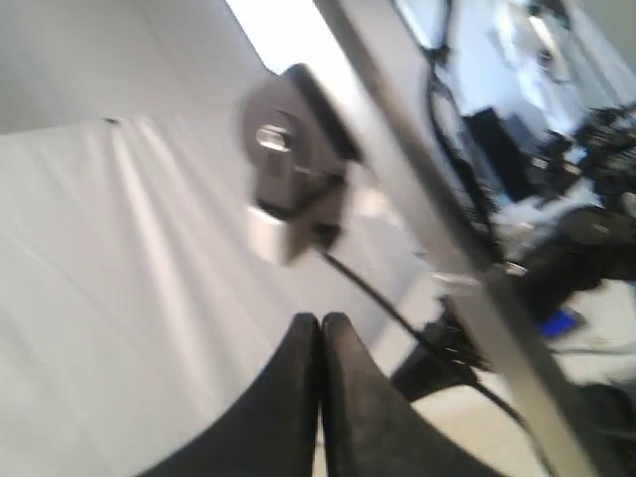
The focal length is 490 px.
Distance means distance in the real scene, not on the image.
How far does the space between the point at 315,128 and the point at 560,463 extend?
16.7 cm

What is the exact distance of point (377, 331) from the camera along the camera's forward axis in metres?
1.809

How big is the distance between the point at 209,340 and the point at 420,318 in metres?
0.651

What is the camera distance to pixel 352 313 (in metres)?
1.740

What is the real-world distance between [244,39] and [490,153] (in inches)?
137.09

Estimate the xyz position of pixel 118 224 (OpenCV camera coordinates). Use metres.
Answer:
(-0.486, 0.019, 1.206)

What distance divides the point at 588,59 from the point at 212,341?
161.32 inches

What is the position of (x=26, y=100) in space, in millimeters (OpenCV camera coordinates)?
(-764, -304, 1300)

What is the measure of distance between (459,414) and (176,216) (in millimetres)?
861

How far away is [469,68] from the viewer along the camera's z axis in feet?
16.007

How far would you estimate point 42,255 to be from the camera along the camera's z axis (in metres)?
1.037

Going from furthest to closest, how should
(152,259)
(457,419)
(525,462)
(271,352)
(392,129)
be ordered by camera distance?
(271,352)
(152,259)
(457,419)
(525,462)
(392,129)

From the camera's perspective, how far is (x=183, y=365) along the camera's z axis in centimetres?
116.9

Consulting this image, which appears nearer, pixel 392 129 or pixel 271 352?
pixel 392 129

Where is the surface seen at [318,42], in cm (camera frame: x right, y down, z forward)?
(0.1, -6.6, 18.7)

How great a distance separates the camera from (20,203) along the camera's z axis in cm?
105.0

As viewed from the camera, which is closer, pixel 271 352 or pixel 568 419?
pixel 568 419

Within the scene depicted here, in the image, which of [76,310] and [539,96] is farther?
[539,96]

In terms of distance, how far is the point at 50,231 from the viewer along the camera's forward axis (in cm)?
107.1

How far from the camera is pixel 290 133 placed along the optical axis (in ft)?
0.623

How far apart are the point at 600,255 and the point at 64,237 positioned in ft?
3.384

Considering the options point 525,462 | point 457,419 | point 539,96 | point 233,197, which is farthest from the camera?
point 539,96

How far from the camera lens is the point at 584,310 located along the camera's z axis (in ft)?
3.523
